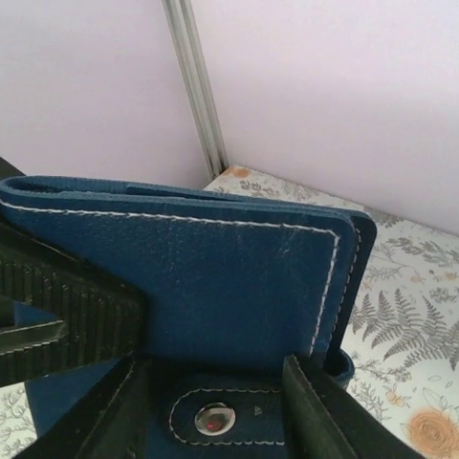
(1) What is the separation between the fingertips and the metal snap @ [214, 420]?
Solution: 0.9 cm
